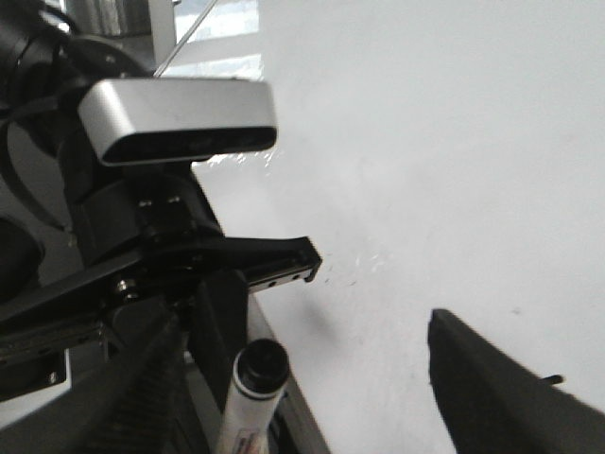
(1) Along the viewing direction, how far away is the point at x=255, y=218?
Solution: 46.2 cm.
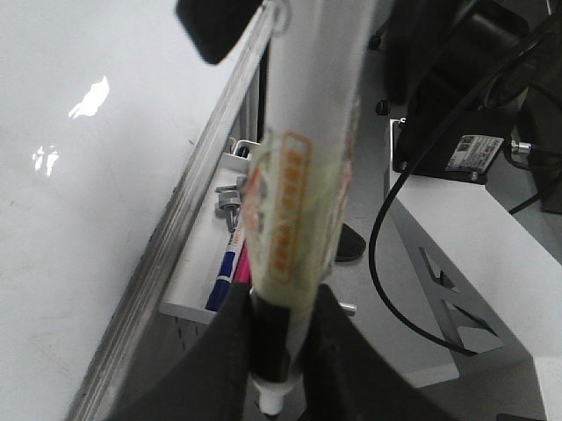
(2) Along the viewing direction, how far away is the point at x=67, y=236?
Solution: 21.4 cm.
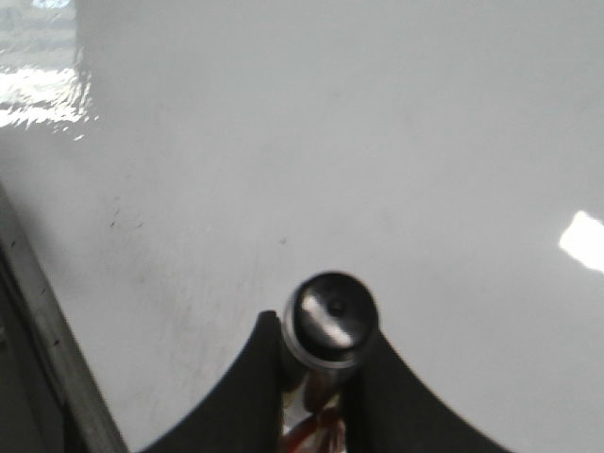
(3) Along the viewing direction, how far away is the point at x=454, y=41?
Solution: 31.4 cm.
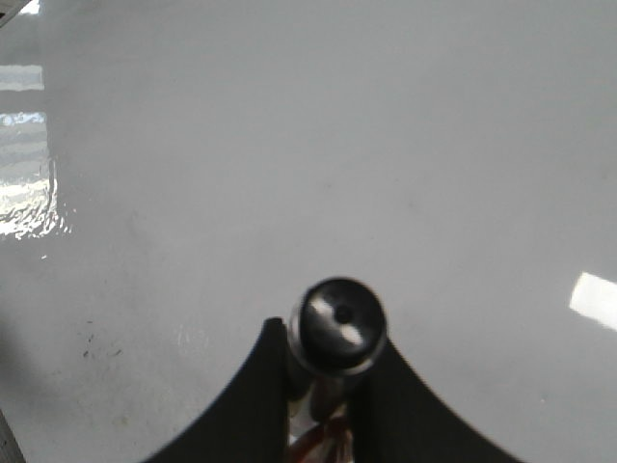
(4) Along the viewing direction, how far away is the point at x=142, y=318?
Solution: 30.6 cm.
